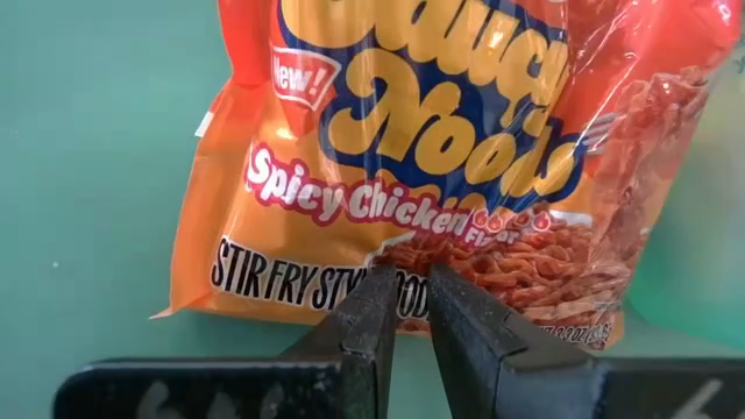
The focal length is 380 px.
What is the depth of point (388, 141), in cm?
8.3
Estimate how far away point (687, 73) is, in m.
0.091
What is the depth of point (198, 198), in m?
0.088
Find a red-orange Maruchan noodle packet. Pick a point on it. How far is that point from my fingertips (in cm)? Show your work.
Where the fingertips would meet: at (410, 279), depth ≈ 11.0 cm
Red-orange Maruchan noodle packet: at (454, 132), depth ≈ 8.5 cm
Forward = object depth − fingertip depth = 8.5 − 11.0 = -2.5 cm
Right of the fingertips ≈ 0.8 cm
Down from the fingertips ≈ -3.7 cm
Distance = √(forward² + right² + down²) = √((-2.5)² + 0.8² + (-3.7)²) = 4.5 cm
